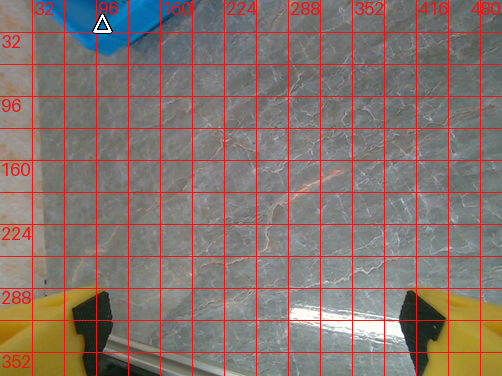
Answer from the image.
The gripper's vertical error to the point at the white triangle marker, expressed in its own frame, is 89 mm up.
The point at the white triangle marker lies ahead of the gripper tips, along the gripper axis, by 382 mm.
